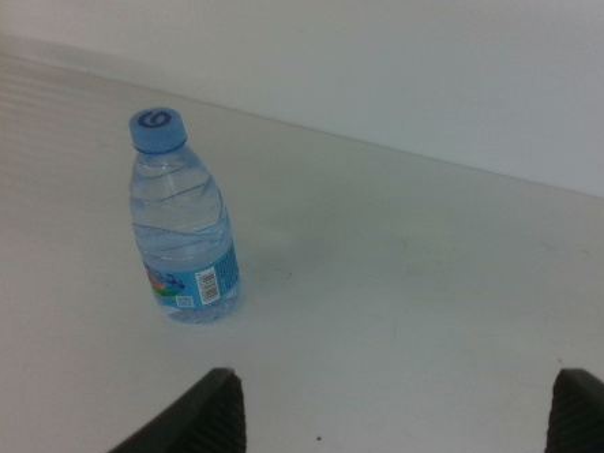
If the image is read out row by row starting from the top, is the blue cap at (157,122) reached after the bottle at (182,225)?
No

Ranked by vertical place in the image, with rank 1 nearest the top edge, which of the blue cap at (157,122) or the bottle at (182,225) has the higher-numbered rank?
The bottle

